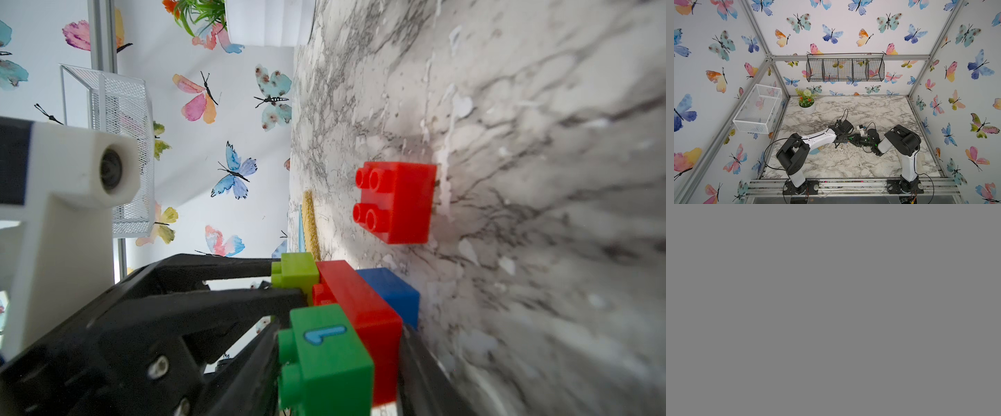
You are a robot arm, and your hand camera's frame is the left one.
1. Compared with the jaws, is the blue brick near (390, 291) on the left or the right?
right
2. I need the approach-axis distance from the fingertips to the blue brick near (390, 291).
16 millimeters
